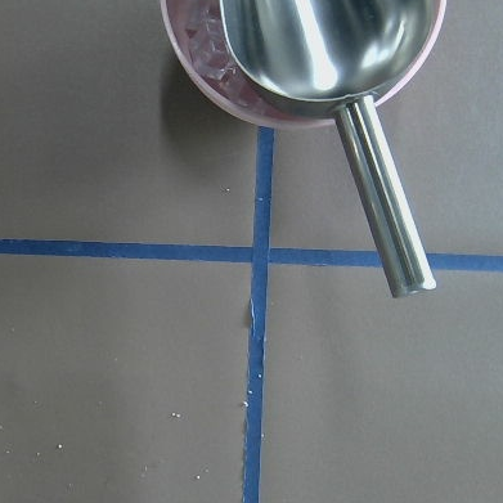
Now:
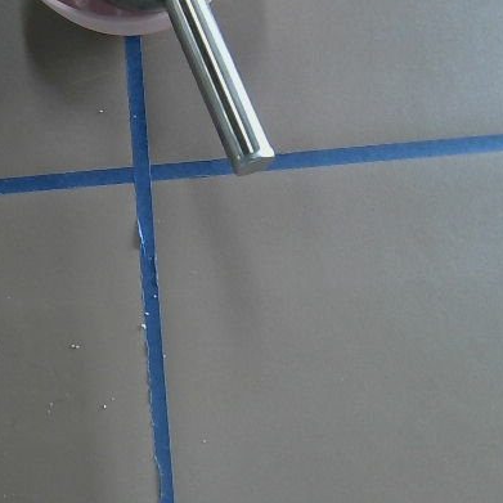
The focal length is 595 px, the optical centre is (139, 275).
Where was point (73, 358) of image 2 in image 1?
[173, 426]
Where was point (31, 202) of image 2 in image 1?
[149, 270]
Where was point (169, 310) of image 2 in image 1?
[271, 391]
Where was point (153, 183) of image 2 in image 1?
[270, 265]
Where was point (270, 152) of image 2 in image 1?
[433, 284]
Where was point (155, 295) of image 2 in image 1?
[259, 375]
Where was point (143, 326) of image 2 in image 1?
[245, 403]
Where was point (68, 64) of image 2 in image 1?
[201, 140]
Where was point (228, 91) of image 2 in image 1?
[396, 220]
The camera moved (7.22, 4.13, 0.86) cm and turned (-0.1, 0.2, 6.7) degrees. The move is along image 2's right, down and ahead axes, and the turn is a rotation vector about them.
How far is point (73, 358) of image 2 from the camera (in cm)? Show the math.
Same point in image 1: (173, 426)
Lens distortion: small
Corrected for the turn = (173, 426) rotated by (0.1, -0.2, -6.7) degrees = (188, 420)
Disparity in x = 188 - 73 = 115 px
Pixels from centre = 188 - 139 = 49 px
Depth = (focal length * move right - pixels from centre * move ahead) / disparity = (595 * 7.22 - 49 * 0.86) / 115 = (4295.9 - 42.14) / 115 = 4253.76 / 115 = 37.0 cm
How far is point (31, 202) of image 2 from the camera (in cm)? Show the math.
Same point in image 1: (149, 270)
Lens distortion: small
Corrected for the turn = (149, 270) rotated by (0.1, -0.2, -6.7) degrees = (146, 268)
Disparity in x = 146 - 31 = 115 px
Pixels from centre = 146 - 139 = 7 px
Depth = (focal length * move right - pixels from centre * move ahead) / disparity = (595 * 7.22 - 7 * 0.86) / 115 = (4295.9 - 6.02) / 115 = 4289.88 / 115 = 37.3 cm
